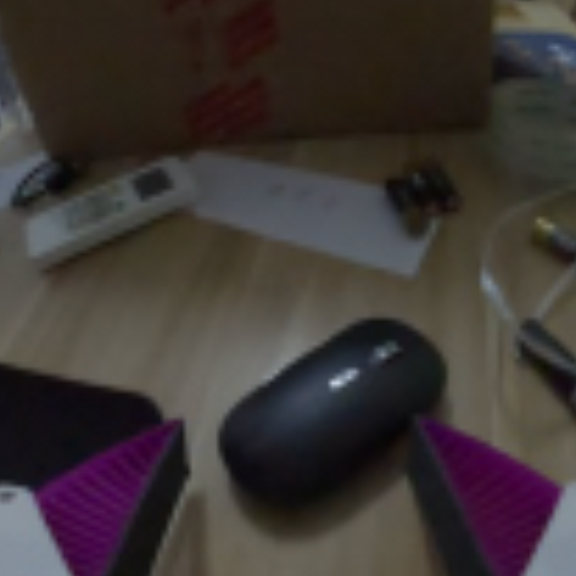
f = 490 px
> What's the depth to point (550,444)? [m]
Roughly 0.189 m.
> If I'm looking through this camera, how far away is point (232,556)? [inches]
Roughly 6.9 in.
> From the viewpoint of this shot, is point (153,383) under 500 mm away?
Yes.
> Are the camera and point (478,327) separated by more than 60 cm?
No.
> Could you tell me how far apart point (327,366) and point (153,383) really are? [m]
Roughly 0.097 m.
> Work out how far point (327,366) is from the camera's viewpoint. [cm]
Roughly 19.6 cm.
